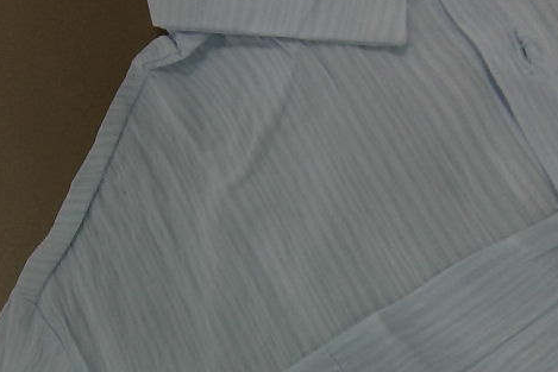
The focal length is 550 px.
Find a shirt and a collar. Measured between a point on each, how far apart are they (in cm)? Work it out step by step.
Shirt: at (315, 306), depth ≈ 24.3 cm
Collar: at (333, 7), depth ≈ 24.1 cm
Offset in the image plane ≈ 13.1 cm
Depth offset = 24.3 − 24.1 = 0.2 cm
Straight-line distance = √(offset in the image plane² + depth offset²) = √(13.1² + 0.2²) = 13.1 cm
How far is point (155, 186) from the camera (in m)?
0.273
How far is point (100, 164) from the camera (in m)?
0.284
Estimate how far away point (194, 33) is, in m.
0.263
